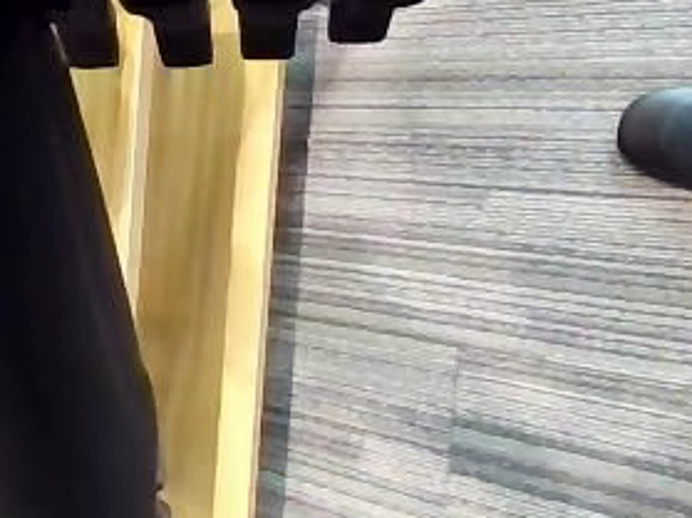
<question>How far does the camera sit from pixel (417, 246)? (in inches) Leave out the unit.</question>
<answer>24.3</answer>
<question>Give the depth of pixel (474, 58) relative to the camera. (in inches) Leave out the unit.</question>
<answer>23.1</answer>
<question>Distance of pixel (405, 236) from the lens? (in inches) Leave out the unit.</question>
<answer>24.3</answer>
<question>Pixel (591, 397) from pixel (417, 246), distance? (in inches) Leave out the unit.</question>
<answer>6.1</answer>
